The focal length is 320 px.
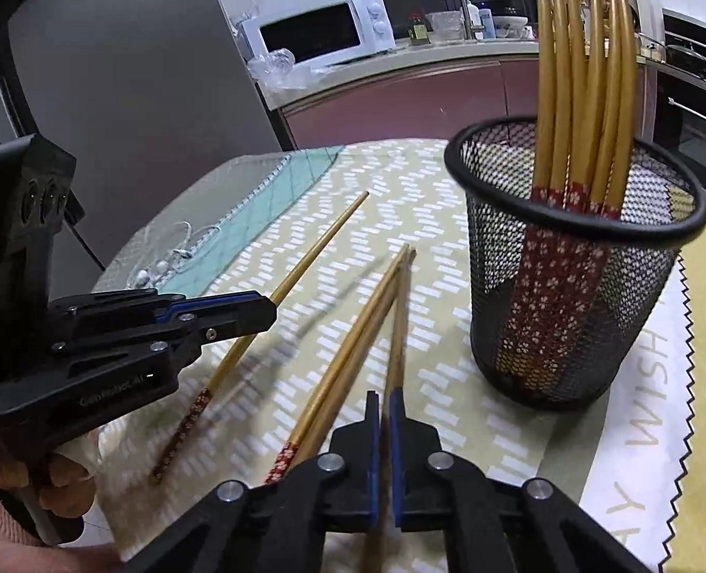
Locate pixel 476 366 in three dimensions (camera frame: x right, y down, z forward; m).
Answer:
(0.059, 0.038, 0.143)

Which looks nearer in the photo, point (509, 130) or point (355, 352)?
point (509, 130)

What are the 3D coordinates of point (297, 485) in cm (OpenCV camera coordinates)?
(-1.5, 4.8, 6.7)

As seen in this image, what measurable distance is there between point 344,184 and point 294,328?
0.18 meters

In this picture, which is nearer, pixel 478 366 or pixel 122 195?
pixel 478 366

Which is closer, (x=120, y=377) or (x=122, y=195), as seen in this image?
(x=120, y=377)

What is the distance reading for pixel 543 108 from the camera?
9.7 cm

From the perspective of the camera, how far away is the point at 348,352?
0.17 meters

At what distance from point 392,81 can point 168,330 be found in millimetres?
857

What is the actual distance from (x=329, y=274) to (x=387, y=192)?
0.349 feet

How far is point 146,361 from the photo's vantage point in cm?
9.2

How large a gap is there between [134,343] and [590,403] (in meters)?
0.19

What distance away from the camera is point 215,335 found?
13.6cm

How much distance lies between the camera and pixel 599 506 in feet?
0.24

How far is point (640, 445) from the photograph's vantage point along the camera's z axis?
0.08 meters

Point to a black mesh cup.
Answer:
(571, 295)

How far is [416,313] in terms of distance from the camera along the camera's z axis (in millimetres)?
178

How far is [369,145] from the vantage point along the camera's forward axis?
1.134 feet
